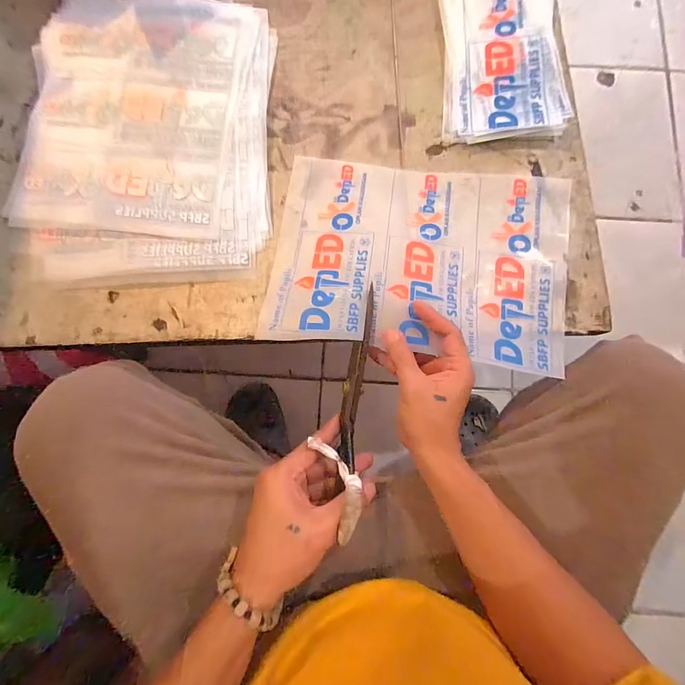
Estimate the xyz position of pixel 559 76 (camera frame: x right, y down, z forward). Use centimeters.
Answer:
(25.4, -31.2, 41.8)

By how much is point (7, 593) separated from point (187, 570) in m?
0.39

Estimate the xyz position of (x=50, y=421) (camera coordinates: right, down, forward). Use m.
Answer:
(-0.257, 0.069, 0.324)

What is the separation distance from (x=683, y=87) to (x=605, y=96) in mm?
174

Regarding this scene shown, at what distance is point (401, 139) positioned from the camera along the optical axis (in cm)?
45.2

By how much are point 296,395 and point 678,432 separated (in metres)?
0.57

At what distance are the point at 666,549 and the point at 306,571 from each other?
91.4cm

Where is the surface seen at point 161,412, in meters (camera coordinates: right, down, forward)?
(-0.184, 0.070, 0.374)

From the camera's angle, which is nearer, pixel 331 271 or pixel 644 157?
pixel 331 271

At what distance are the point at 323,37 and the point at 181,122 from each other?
22.8cm

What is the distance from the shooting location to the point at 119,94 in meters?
0.44

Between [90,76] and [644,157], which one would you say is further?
[644,157]

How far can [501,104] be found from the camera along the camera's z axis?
0.43m

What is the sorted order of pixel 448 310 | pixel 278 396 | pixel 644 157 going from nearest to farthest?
pixel 448 310
pixel 278 396
pixel 644 157

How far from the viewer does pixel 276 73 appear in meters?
0.47

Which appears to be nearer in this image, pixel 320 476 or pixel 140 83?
pixel 320 476

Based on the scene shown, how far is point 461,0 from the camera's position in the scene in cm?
44.6

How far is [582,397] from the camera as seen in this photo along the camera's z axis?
1.229 feet

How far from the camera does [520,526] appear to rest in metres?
0.34

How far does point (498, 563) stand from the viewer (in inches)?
12.97

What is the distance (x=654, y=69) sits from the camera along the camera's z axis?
2.816 ft

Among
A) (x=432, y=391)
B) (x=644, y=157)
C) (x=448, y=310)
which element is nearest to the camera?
(x=432, y=391)

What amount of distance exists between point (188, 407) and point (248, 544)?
0.17 meters
